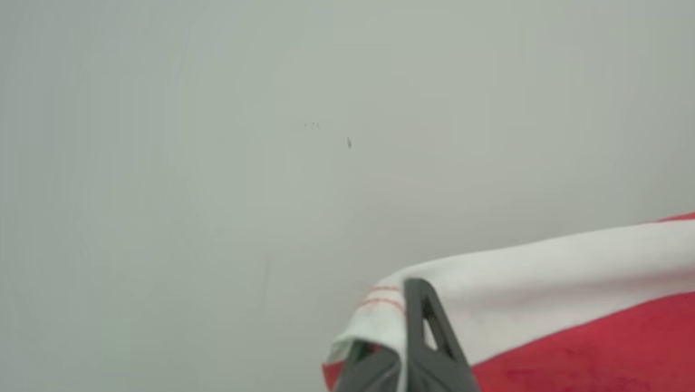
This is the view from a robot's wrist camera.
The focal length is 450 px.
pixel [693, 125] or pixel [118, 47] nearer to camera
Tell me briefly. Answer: Looks like pixel [118, 47].
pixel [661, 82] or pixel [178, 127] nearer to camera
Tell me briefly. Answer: Looks like pixel [178, 127].
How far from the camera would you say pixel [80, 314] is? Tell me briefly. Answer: Somewhere near 0.362 metres.
